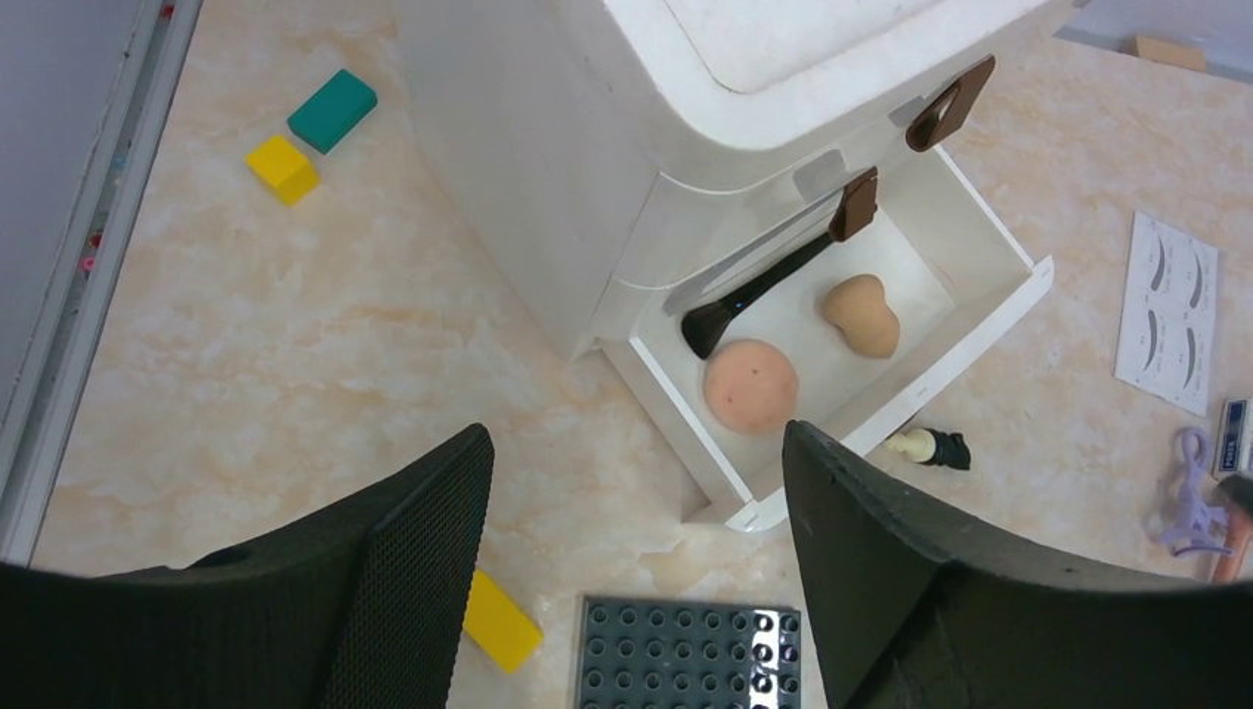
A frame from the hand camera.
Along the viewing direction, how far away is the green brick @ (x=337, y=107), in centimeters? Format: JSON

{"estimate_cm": 38}

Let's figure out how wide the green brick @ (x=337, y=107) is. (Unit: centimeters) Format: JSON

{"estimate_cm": 3}

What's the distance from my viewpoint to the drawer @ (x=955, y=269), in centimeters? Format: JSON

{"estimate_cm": 43}

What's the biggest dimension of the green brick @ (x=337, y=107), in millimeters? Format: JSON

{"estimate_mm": 51}

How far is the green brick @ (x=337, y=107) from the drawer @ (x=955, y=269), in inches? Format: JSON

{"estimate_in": 16}

